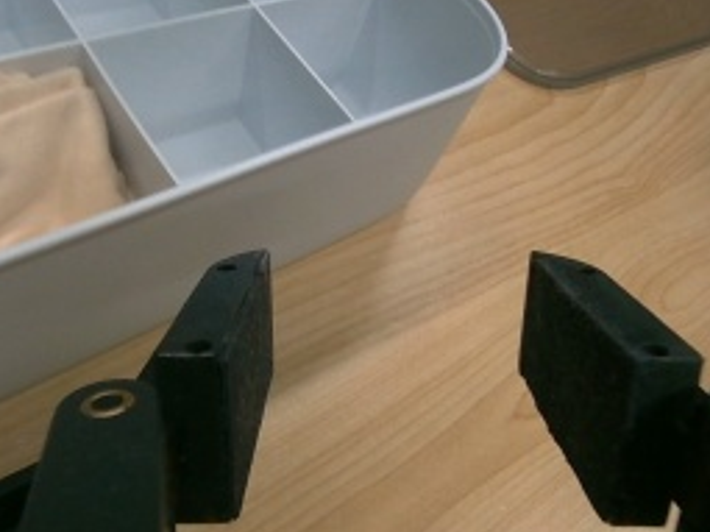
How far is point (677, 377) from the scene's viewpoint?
0.070 meters

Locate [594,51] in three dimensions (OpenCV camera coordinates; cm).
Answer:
(14.2, -12.7, 36.0)

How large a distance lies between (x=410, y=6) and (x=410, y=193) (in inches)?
2.85

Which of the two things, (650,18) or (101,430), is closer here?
(101,430)

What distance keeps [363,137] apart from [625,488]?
11.4cm

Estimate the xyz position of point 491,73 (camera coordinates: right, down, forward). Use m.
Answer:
(0.042, -0.060, 0.188)

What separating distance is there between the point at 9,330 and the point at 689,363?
0.453 feet

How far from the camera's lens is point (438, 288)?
0.240 metres

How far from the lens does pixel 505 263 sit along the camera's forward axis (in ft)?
0.840

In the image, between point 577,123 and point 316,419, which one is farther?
point 577,123

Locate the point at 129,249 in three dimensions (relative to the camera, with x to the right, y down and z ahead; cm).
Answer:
(-5.3, -0.4, 14.2)

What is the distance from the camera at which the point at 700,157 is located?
1.098 ft

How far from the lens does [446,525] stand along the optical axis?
191 millimetres

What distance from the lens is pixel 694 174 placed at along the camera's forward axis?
325 millimetres

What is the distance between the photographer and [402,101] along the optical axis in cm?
25.5

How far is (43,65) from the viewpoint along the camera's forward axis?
0.176 metres

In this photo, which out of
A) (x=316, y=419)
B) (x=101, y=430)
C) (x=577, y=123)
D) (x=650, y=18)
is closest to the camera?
(x=101, y=430)

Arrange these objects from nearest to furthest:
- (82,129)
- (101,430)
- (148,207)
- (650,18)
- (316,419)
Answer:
(101,430)
(148,207)
(82,129)
(316,419)
(650,18)

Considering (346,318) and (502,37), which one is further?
(346,318)

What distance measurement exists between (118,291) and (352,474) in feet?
0.303

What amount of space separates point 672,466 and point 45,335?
143 mm

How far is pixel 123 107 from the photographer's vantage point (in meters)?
0.172

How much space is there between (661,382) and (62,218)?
0.161m
